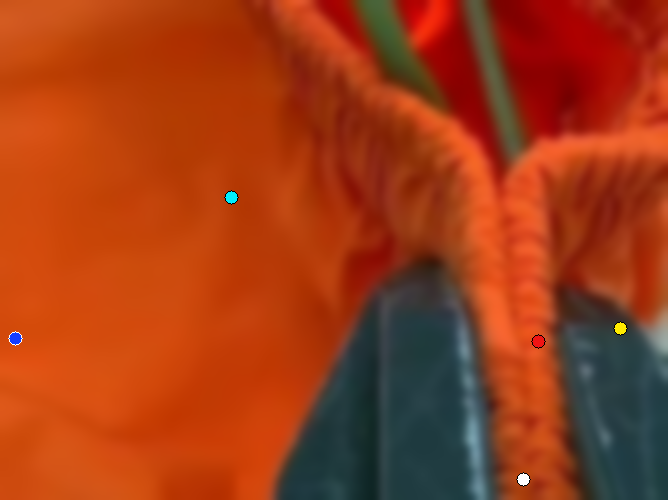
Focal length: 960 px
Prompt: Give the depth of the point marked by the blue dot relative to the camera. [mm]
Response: ~203 mm

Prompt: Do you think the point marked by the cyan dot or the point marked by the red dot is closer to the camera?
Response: the point marked by the red dot

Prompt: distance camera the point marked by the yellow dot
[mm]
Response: ~72 mm

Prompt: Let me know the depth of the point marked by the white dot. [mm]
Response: ~64 mm

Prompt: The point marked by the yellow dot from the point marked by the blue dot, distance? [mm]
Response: ~157 mm

